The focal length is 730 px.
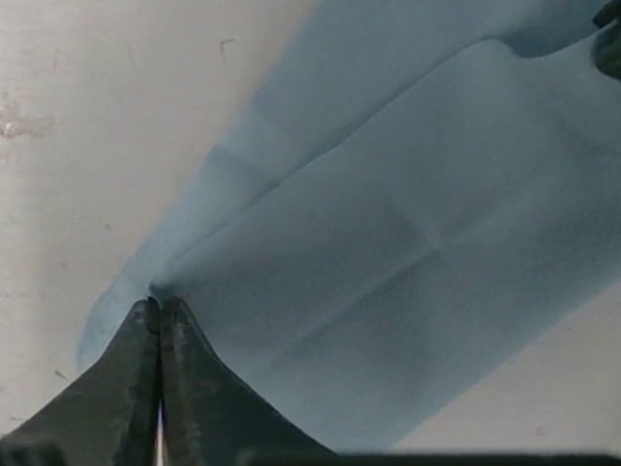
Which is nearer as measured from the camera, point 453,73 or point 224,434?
point 224,434

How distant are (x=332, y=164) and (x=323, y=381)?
50mm

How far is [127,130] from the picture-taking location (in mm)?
132

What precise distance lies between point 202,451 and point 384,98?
8.1 centimetres

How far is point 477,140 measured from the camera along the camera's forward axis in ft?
0.462

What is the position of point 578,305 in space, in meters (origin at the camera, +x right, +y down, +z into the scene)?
(0.053, 0.015, 0.160)

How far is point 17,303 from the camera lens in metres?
0.145

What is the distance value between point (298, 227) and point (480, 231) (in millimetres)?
35

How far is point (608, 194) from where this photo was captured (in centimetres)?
14.8

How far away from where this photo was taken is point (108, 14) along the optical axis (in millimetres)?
122

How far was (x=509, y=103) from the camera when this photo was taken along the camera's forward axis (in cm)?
13.8

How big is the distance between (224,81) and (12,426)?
0.094 m

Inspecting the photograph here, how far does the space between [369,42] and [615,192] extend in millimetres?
55

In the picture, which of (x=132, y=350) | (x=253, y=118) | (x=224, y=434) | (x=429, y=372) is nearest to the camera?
(x=224, y=434)

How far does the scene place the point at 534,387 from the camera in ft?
0.555

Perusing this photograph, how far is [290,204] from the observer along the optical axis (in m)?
0.142

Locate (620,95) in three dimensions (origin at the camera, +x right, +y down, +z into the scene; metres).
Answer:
(0.053, -0.024, 0.139)

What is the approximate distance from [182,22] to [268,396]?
8.2cm

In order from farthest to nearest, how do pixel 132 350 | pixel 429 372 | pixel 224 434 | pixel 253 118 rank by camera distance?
1. pixel 429 372
2. pixel 253 118
3. pixel 132 350
4. pixel 224 434

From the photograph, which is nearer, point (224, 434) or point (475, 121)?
point (224, 434)

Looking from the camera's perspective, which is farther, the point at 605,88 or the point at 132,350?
the point at 605,88

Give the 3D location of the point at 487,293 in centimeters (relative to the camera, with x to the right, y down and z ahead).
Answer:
(3.4, 1.2, 15.6)

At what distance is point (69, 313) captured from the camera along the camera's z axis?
0.147 m
